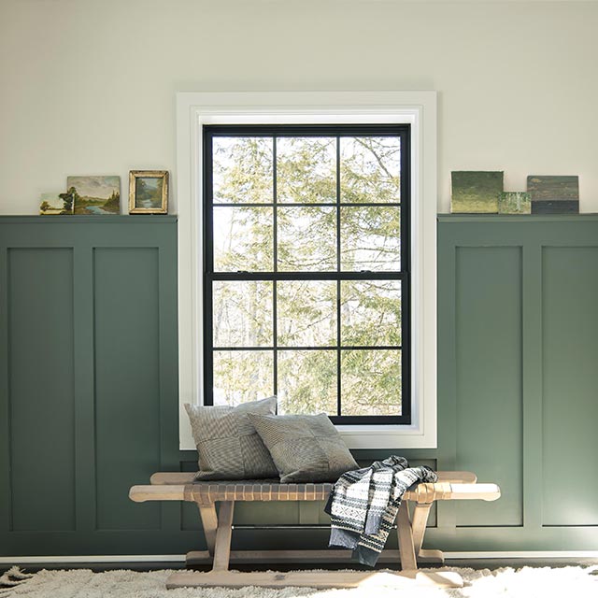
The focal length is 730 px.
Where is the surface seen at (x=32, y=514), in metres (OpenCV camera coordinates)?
(-1.44, 1.16, 3.93)

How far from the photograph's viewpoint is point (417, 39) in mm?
3957

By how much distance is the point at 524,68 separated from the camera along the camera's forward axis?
3.97 metres

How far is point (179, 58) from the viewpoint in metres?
3.95

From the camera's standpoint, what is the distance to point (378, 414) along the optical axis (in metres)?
4.15

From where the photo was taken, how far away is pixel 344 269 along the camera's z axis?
4145mm

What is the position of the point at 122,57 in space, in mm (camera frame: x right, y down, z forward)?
(-954, -1309, 3945)

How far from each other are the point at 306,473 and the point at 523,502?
50.1 inches

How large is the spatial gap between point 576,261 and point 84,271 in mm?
2666

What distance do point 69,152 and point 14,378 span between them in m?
1.26

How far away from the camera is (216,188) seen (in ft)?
13.6

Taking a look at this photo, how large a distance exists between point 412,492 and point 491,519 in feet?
2.59

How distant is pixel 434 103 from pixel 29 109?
7.17ft

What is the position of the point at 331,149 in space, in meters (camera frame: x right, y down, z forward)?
(0.18, -0.86, 4.15)

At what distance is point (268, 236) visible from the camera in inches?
163

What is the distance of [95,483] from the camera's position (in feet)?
12.9

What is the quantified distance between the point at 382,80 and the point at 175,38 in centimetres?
115

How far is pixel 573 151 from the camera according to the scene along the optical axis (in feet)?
13.0
